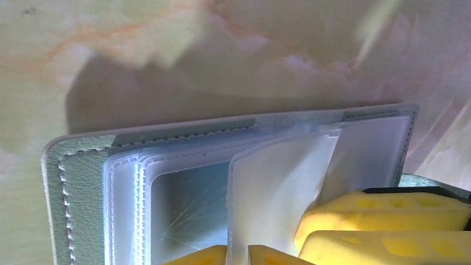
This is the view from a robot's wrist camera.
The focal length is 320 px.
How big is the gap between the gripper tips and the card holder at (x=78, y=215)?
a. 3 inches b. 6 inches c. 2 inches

c

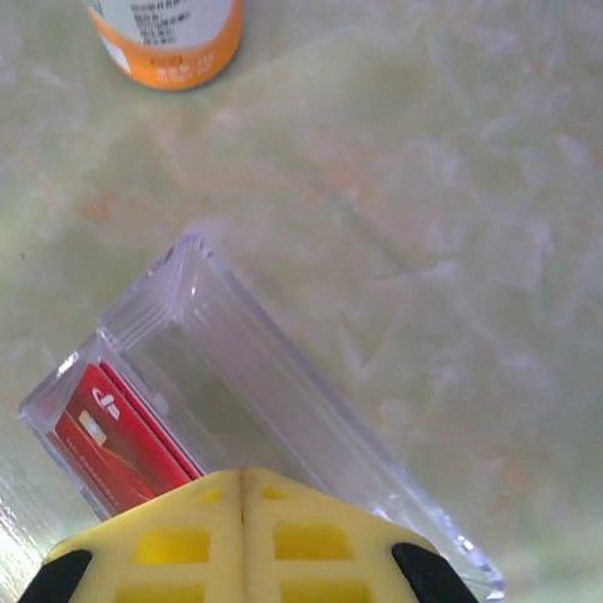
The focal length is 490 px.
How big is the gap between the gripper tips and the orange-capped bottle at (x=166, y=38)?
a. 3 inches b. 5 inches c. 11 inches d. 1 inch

b

